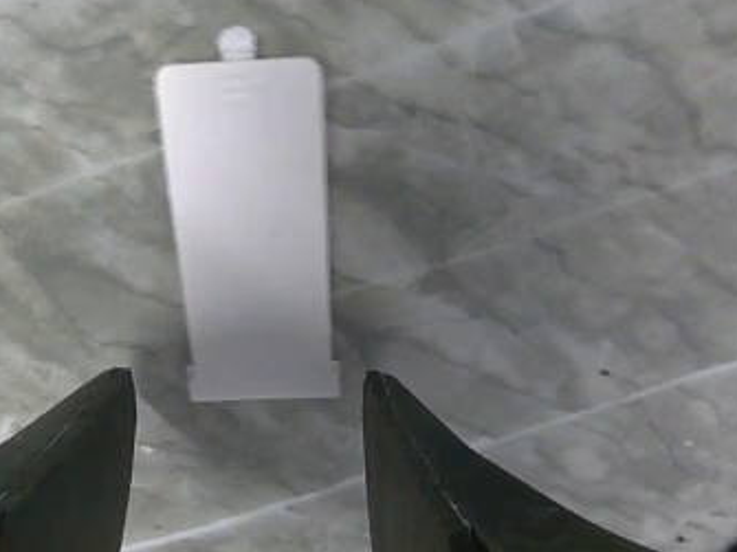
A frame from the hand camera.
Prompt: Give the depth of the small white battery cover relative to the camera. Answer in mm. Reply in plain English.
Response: Somewhere near 130 millimeters.

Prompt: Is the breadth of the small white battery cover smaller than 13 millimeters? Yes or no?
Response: No

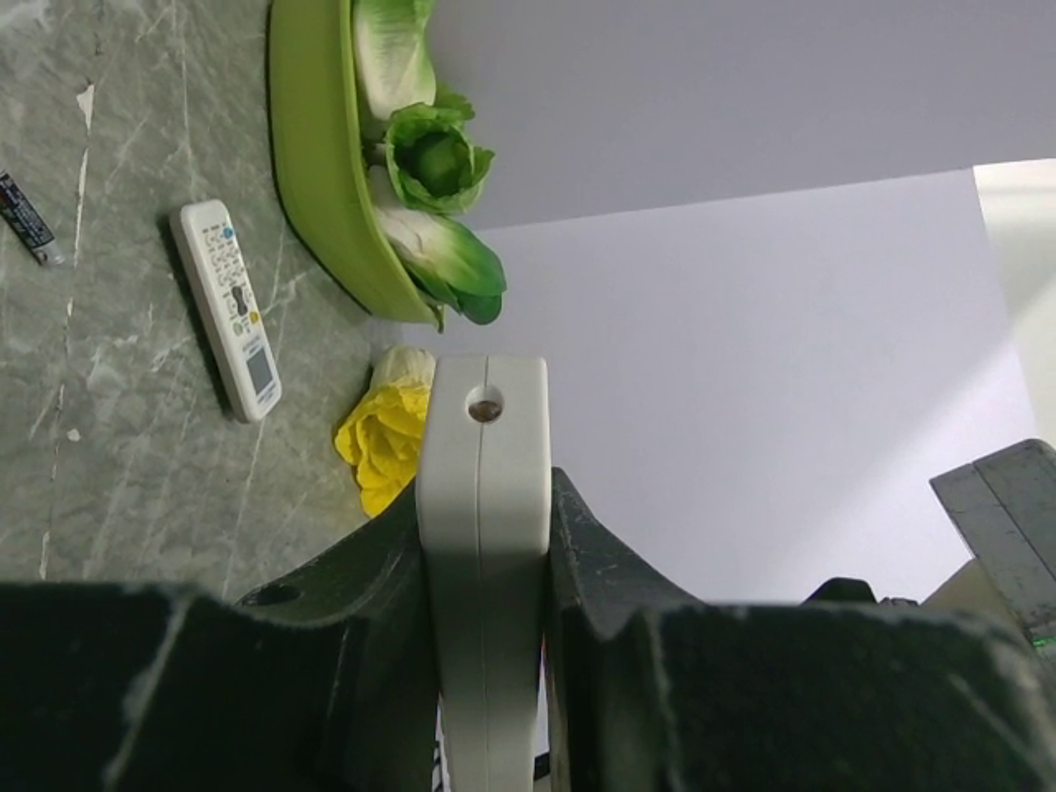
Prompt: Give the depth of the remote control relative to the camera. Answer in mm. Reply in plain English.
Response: Somewhere near 361 millimeters.

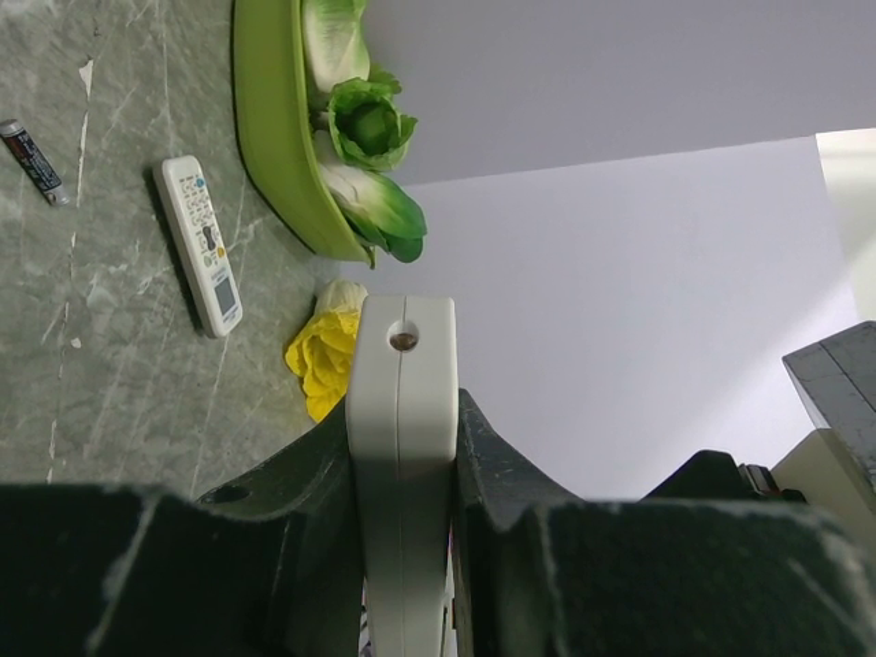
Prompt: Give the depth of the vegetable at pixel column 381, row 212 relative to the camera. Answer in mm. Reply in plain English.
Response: Somewhere near 633 millimeters.

